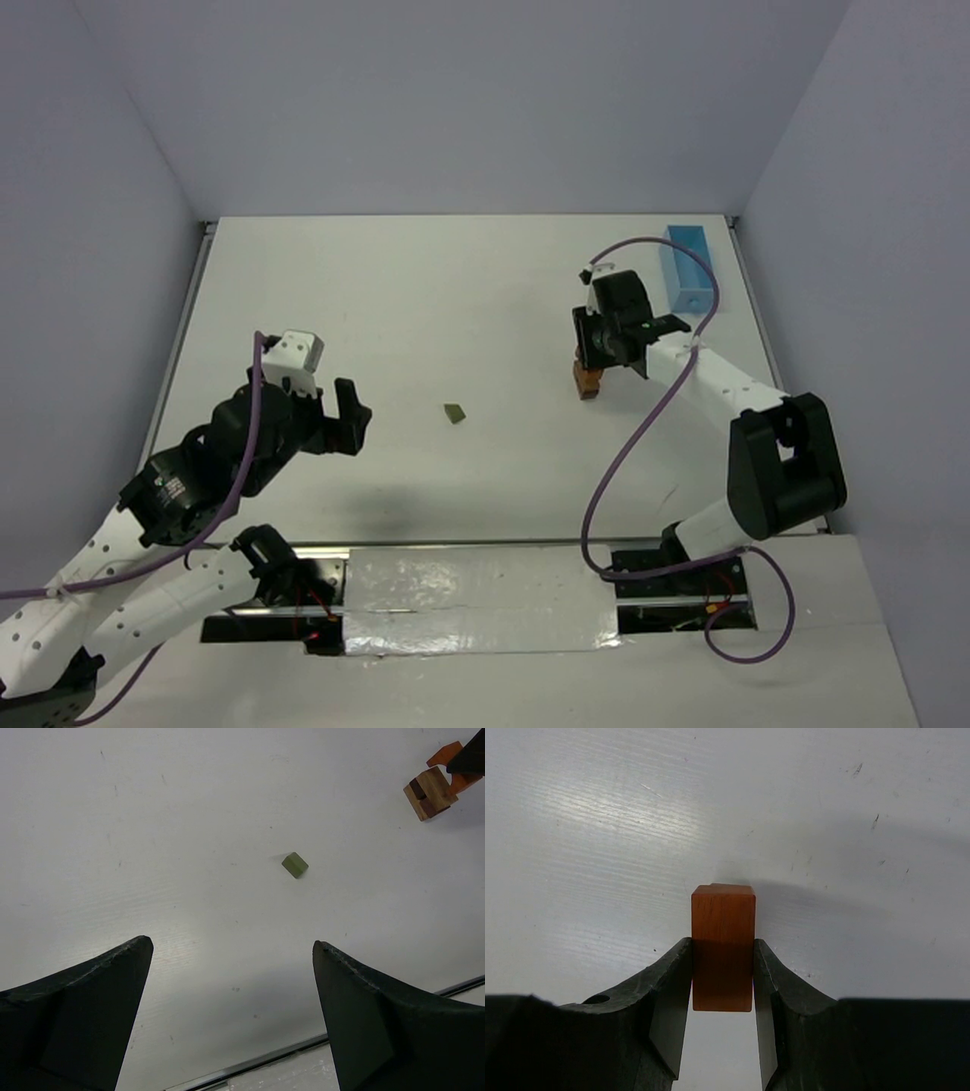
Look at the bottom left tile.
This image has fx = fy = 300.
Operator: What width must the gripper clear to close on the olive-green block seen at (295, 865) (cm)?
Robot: To grasp the olive-green block seen at (295, 865), the gripper must open about 3.2 centimeters.
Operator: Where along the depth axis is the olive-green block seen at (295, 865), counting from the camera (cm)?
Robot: The olive-green block seen at (295, 865) sits 39.8 centimeters from the camera.
